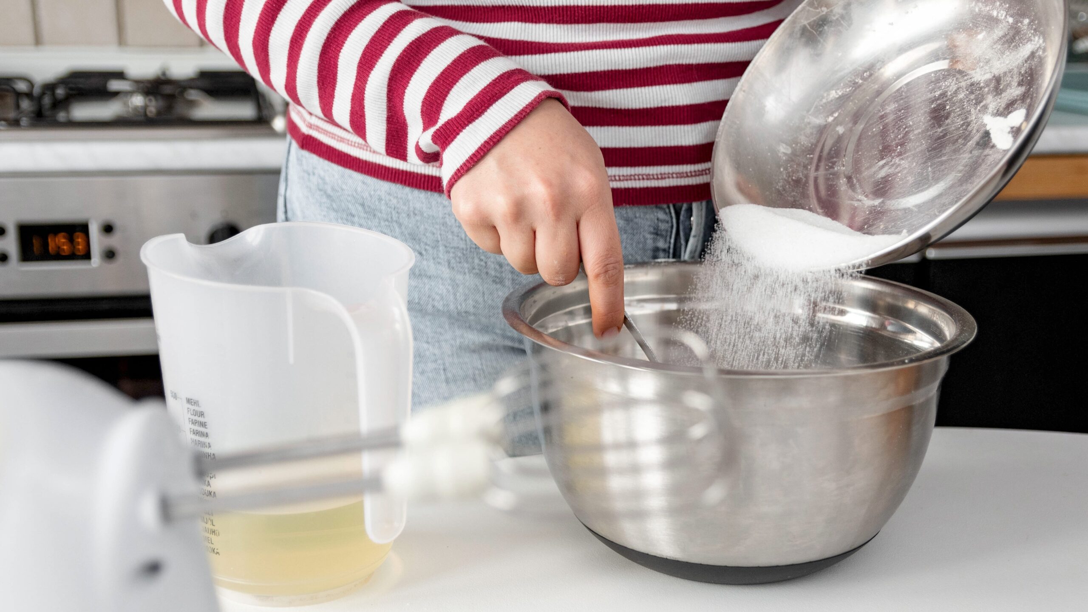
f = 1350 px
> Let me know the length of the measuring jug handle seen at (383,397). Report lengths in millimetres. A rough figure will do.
123 mm
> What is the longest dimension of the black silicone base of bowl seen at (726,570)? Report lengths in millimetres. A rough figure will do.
147 mm
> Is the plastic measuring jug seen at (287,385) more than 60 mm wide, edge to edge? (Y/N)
Y
